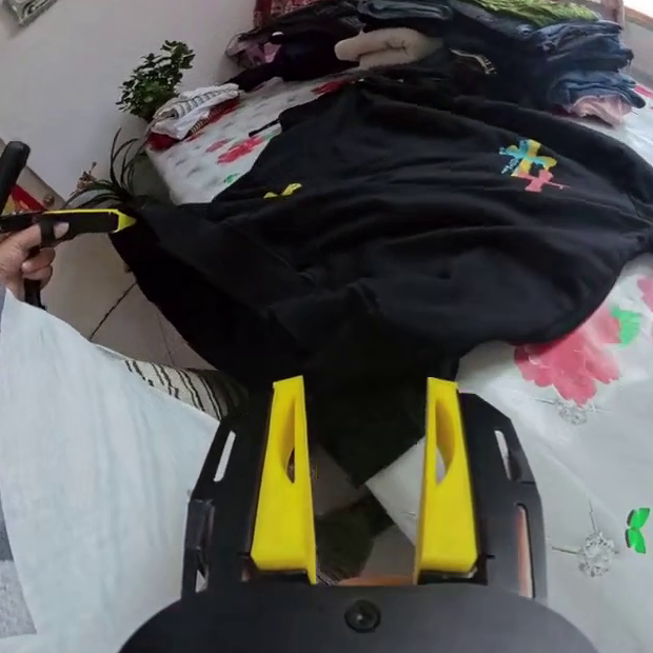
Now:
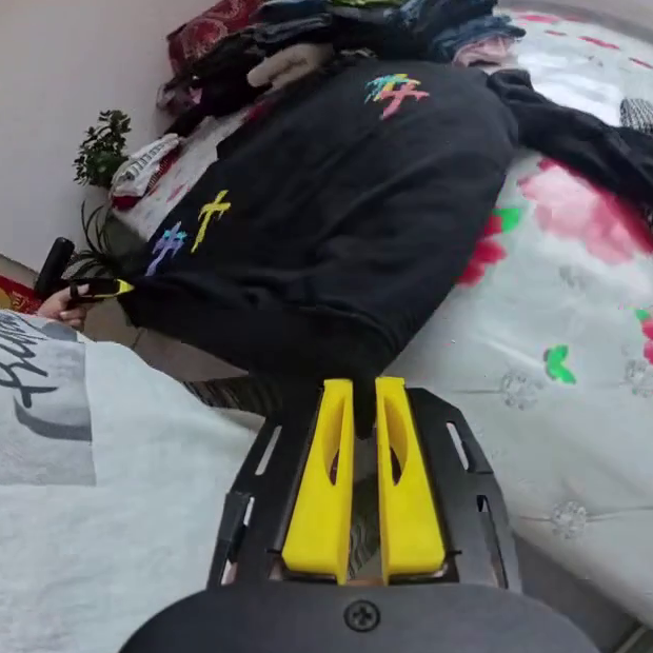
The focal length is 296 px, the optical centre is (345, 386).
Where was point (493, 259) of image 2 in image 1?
[601, 379]
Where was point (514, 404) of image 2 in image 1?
[581, 567]
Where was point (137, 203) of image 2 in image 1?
[173, 146]
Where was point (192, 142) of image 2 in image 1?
[251, 98]
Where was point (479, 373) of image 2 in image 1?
[559, 524]
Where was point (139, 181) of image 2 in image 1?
[182, 123]
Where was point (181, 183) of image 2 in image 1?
[227, 138]
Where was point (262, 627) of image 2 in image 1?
on the gripper
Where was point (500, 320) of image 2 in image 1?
[595, 463]
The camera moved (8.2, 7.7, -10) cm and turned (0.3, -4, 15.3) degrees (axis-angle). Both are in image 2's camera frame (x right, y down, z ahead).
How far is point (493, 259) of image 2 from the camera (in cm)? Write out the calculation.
Same point in image 1: (601, 379)
Lens distortion: too large to triangulate
Estimated depth ≈ 31.3 cm
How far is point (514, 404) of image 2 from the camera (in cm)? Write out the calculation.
Same point in image 1: (581, 567)
Lens distortion: too large to triangulate
Estimated depth ≈ 25.9 cm
